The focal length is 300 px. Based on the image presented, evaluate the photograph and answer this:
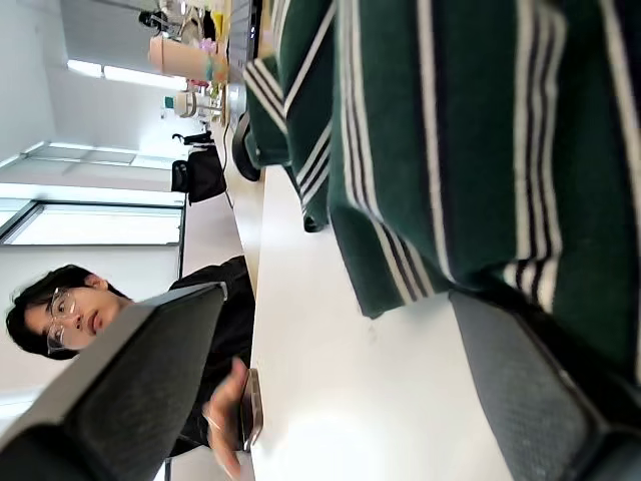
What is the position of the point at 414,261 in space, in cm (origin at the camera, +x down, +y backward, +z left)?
(0.0, -9.1, -2.6)

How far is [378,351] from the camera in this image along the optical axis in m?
0.12

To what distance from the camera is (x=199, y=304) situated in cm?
8.2

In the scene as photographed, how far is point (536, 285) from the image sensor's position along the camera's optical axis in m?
0.06

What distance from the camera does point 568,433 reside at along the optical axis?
5.0 centimetres

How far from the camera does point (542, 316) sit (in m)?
0.06

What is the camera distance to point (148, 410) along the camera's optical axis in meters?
0.06

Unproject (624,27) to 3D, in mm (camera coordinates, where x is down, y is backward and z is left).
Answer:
(-40, -50, -51)

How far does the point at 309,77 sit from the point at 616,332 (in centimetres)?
10.4

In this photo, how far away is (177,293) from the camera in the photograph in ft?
0.27

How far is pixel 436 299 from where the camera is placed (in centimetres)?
9.2

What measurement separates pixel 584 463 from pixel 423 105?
7.2 cm

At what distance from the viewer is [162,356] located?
0.07 m

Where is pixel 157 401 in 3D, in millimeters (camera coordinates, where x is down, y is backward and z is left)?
(29, -64, 36)

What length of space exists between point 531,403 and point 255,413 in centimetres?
35.9

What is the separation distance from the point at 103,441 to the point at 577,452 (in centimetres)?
7.8
